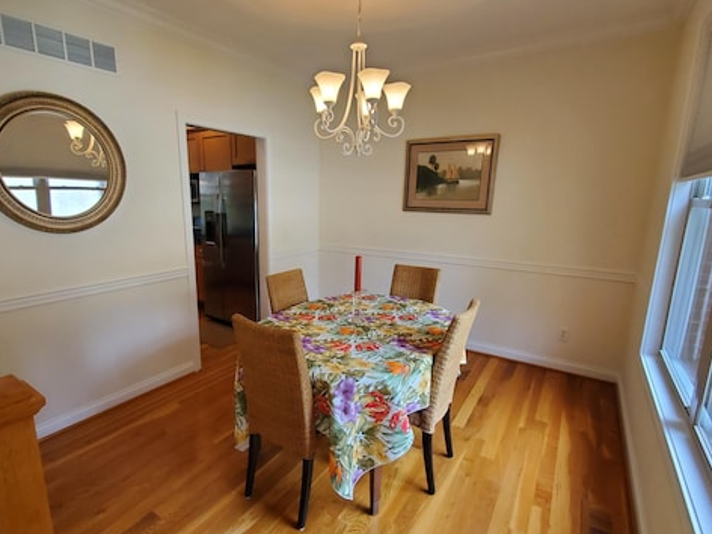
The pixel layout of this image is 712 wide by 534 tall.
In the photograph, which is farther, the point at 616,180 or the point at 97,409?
the point at 616,180

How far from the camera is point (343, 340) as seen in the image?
191 cm

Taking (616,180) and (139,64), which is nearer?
(139,64)

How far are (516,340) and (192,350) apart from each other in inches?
109

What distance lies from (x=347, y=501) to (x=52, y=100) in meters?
2.63

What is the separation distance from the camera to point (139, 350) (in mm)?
2591

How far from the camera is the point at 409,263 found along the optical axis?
3.86 m

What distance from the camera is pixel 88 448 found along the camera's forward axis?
2.03 metres

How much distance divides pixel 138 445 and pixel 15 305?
104 centimetres

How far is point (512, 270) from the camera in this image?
3.42 m

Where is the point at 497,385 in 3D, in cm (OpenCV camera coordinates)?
(106, 92, 307)

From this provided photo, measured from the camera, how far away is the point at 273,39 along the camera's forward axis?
286 cm

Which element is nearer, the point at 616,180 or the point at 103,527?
the point at 103,527

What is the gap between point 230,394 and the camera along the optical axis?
2.73 meters

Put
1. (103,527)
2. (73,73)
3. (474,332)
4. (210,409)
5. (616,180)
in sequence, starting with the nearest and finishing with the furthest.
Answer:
(103,527) < (73,73) < (210,409) < (616,180) < (474,332)

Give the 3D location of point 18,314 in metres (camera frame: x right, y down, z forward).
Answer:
(-1.89, 0.27, 1.93)

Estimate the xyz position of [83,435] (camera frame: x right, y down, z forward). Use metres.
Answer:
(-1.67, 1.03, 2.14)

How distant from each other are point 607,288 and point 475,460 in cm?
179

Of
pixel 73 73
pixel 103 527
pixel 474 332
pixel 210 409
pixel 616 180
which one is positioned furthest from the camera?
pixel 474 332

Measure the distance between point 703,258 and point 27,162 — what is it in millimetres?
3435

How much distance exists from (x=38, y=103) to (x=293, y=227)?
7.68 feet

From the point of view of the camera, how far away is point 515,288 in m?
3.44

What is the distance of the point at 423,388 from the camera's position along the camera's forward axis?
174 centimetres
